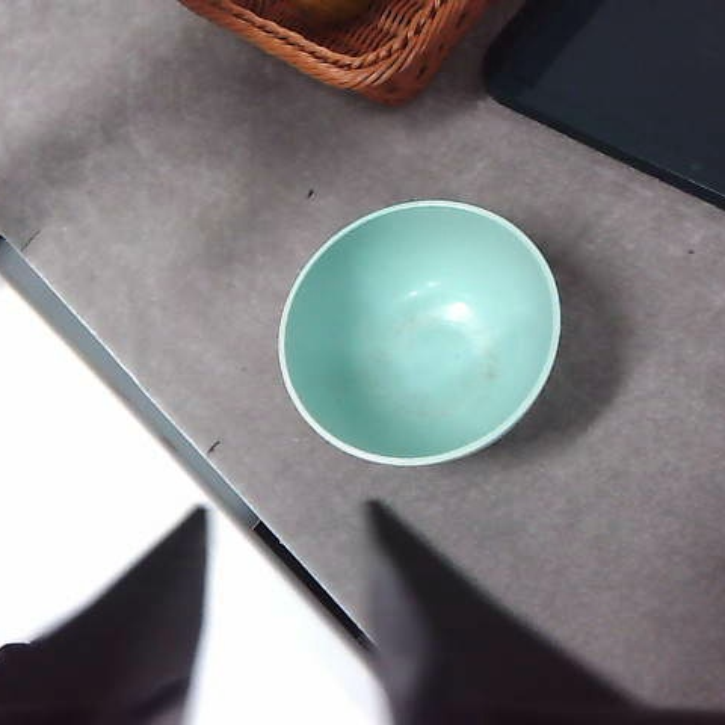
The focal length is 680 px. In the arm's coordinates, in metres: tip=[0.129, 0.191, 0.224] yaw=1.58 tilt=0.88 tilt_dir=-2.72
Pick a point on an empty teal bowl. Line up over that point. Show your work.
Empty teal bowl: pixel (420, 333)
Going straight down, the gripper lands at: (488, 605)
Gap right in the picture ≈ -0.017 m
Gap up in the picture ≈ 0.128 m
Picture right, in the arm's axes = (cos(yaw), sin(yaw)) = (cos(1.58), sin(1.58)) = (-0.009, 1.000)
Picture up, in the arm's axes = (-sin(yaw), cos(yaw)) = (-1.000, -0.009)
Move = gap right · picture right + gap up · picture up = -0.017 · (-0.009, 1.000) + 0.128 · (-1.000, -0.009) = (-0.128, -0.018) m
Target = tip + move = (0.129, 0.191) + (-0.128, -0.018) = (0.001, 0.173) m
Distance to move = √((-0.128)² + (-0.018)²) = 0.129 m
Lined up to begin with (within 0.02 m)? 0.129 ≥ 0.02, so no
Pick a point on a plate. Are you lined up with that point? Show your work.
Plate: pixel (651, 77)
Going straight down, the gripper lands at: (488, 605)
Gap right in the picture ≈ 0.107 m
Gap up in the picture ≈ 0.242 m
Picture right, in the arm's axes = (cos(yaw), sin(yaw)) = (cos(1.58), sin(1.58)) = (-0.009, 1.000)
Picture up, in the arm's axes = (-sin(yaw), cos(yaw)) = (-1.000, -0.009)
Move = gap right · picture right + gap up · picture up = 0.107 · (-0.009, 1.000) + 0.242 · (-1.000, -0.009) = (-0.243, 0.105) m
Target = tip + move = (0.129, 0.191) + (-0.243, 0.105) = (-0.114, 0.296) m
Distance to move = √((-0.243)² + 0.105²) = 0.265 m
Lined up (within 0.02 m)? 0.265 ≥ 0.02, so no
